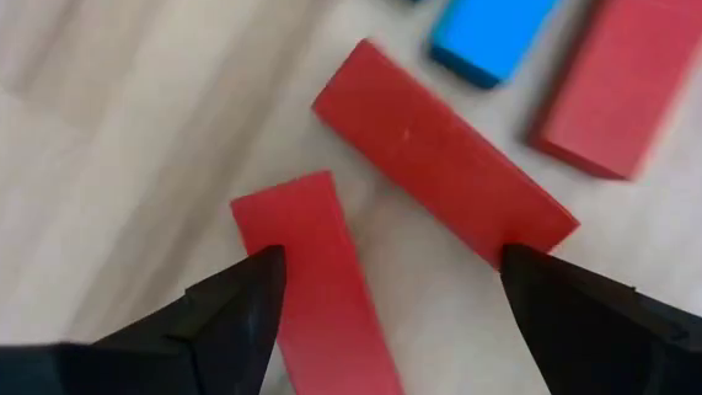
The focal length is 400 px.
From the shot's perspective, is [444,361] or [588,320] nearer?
[588,320]

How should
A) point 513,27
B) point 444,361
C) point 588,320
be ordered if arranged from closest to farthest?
point 588,320 < point 513,27 < point 444,361

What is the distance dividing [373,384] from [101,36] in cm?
13.4

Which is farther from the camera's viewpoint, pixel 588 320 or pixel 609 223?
pixel 609 223

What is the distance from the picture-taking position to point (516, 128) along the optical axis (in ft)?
0.392

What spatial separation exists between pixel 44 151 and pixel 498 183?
14.0cm

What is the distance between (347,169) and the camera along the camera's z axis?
12.3 centimetres

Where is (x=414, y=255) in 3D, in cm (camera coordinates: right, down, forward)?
(2.0, 1.8, 12.3)

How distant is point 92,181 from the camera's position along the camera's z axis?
0.418 ft

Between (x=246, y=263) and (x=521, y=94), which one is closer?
(x=246, y=263)

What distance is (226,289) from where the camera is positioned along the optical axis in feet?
0.246

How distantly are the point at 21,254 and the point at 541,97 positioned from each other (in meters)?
0.173

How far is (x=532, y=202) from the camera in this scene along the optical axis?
0.102 metres

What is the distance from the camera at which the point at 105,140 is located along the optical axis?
0.415ft

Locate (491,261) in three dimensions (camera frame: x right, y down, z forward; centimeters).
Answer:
(3.9, 1.8, 10.8)

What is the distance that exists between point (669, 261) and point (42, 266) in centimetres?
19.9

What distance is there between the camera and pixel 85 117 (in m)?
0.126

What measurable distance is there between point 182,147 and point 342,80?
0.185 ft

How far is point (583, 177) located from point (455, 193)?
0.045 metres

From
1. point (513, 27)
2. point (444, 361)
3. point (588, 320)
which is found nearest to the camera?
point (588, 320)

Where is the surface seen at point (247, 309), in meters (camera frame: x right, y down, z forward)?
(-0.020, 0.022, 0.077)

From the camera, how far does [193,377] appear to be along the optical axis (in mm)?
57

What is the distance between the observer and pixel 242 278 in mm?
81
